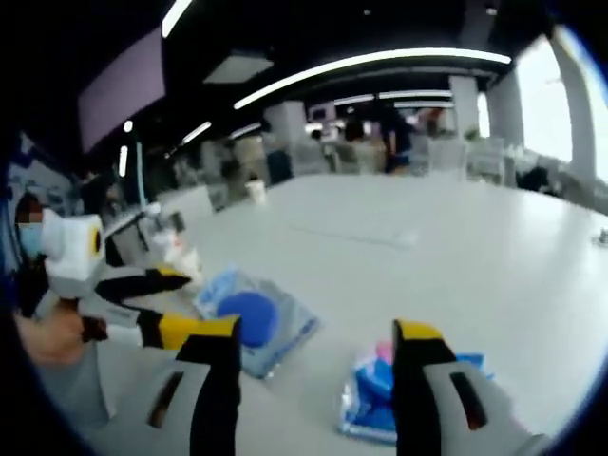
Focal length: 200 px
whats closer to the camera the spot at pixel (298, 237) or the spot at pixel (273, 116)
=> The spot at pixel (298, 237) sits closer.
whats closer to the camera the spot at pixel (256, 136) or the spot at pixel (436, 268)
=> The spot at pixel (436, 268) sits closer.
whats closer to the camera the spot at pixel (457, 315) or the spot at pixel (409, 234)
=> The spot at pixel (457, 315) sits closer.
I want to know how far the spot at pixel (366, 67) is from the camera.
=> I'd say 147.9 inches.
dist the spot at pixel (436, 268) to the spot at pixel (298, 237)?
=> They're about 11.8 inches apart.
